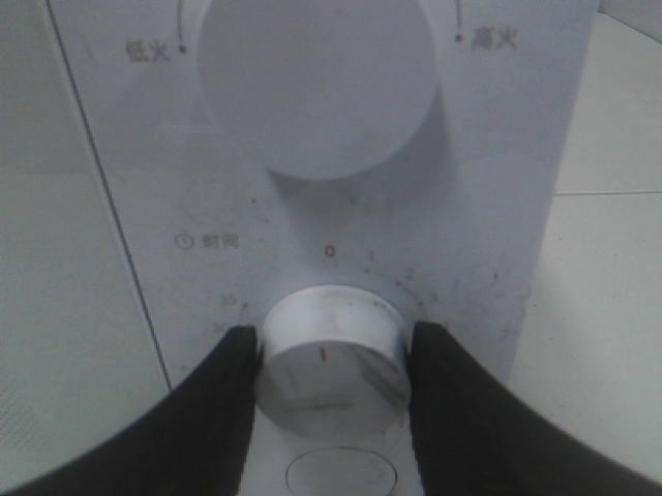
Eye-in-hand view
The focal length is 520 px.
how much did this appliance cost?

there's no way to tell the price from this photo.

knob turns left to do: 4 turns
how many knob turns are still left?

there are 4 turns left to do.

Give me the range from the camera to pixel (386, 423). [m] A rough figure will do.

Maybe 0.12 metres.

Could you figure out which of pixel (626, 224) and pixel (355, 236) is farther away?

Pixel (626, 224), I'd say.

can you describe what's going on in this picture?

a dark two-fingered gripper is holding a round white knob on the front of a pale appliance panel that looks like a microwave. there's a bigger round knob above it, with chinese labels and small numbers printed on the panel. a plain, light-coloured surface shows off to the right.

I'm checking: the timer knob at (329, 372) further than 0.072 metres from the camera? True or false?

true

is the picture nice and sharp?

not really, it's a bit soft and grainy, and the small printing is hard to read in places.

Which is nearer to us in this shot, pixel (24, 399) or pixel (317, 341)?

Pixel (317, 341) is closest.

